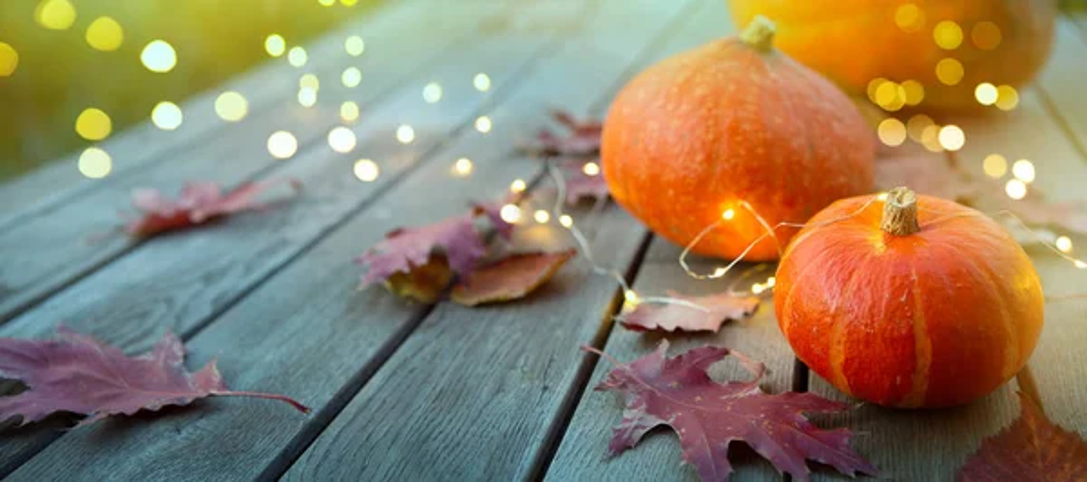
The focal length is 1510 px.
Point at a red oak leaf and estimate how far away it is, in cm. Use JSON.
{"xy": [192, 205], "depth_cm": 112.6}
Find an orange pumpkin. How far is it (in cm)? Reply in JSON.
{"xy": [908, 301], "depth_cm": 76.8}
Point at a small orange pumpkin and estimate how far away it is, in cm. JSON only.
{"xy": [732, 145], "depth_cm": 92.4}
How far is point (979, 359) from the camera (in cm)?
76.6
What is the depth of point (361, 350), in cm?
89.9
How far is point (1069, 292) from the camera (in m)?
0.909
